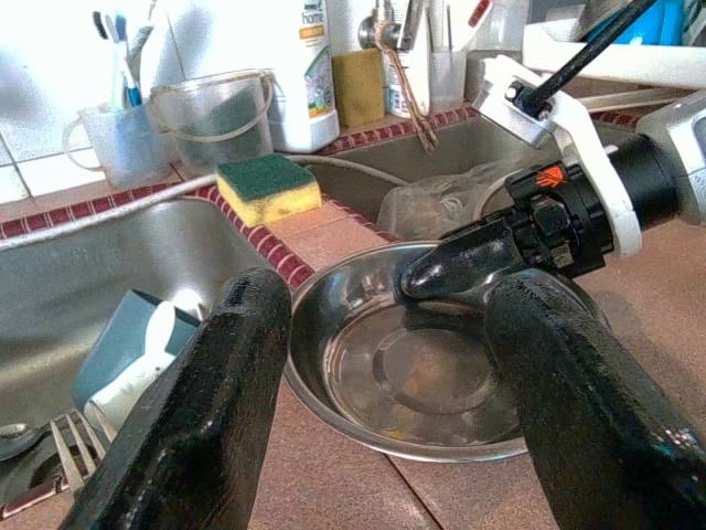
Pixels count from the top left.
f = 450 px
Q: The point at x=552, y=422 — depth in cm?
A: Approximately 7.6 cm.
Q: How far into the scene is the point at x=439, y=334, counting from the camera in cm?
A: Approximately 23.9 cm.
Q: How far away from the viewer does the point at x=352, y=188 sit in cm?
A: Approximately 56.0 cm.
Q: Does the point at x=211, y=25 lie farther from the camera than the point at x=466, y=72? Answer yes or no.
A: No.
